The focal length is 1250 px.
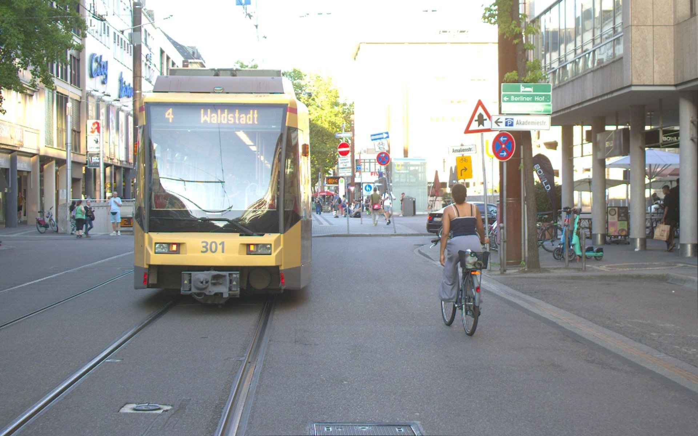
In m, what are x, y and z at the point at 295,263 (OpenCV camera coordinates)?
(-0.68, 0.66, 16.36)

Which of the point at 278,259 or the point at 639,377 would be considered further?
the point at 278,259

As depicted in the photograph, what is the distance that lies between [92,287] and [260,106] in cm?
689

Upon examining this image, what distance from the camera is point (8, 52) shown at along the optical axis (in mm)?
34939

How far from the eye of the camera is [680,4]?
28003 millimetres

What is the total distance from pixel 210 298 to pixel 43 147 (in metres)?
51.9

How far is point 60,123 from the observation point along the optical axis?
71491 mm

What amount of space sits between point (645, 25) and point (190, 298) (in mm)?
16008

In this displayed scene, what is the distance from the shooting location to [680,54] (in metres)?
28.0

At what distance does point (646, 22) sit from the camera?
91.9 ft

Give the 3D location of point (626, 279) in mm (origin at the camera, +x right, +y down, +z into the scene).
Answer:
(5085, 1194, 22650)

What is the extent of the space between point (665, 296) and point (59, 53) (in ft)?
70.3

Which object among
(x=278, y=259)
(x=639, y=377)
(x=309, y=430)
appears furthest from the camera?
(x=278, y=259)

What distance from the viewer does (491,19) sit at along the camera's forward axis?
2565cm

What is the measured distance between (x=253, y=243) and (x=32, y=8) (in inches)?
788

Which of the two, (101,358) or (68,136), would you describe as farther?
(68,136)

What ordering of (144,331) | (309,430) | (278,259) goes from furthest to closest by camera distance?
(278,259) → (144,331) → (309,430)

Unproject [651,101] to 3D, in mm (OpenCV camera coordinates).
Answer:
(7684, -2806, 31369)

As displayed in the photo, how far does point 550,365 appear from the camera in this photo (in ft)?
38.8

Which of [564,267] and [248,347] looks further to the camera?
[564,267]

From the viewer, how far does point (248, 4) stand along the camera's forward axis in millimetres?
25789

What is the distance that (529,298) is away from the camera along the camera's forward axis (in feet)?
65.6

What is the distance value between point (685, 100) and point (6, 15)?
18139 mm
